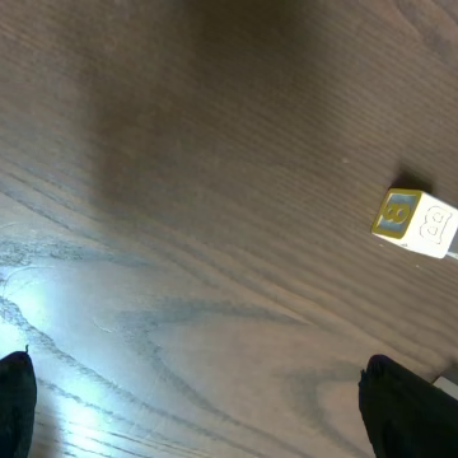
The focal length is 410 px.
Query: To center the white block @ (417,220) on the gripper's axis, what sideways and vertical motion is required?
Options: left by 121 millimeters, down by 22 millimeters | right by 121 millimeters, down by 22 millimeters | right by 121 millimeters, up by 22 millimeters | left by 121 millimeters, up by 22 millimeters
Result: right by 121 millimeters, down by 22 millimeters
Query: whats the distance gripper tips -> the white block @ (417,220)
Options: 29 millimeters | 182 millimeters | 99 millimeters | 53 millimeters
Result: 182 millimeters
